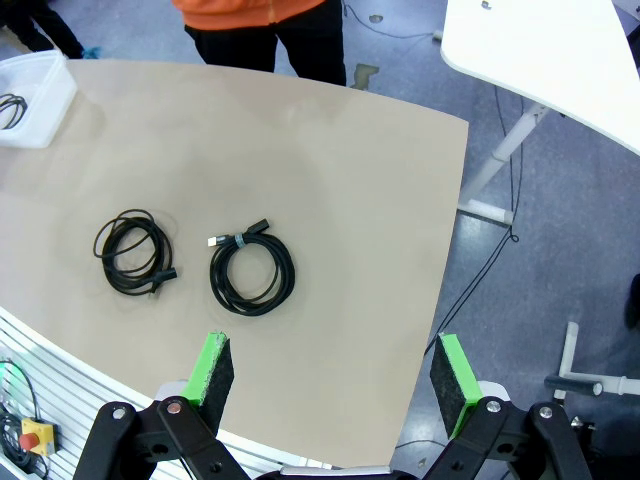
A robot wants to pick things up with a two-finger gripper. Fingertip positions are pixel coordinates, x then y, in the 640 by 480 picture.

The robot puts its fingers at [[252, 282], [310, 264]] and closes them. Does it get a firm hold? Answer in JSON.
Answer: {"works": true}

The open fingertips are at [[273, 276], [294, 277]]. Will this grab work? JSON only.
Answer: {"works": false, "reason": "too_narrow"}

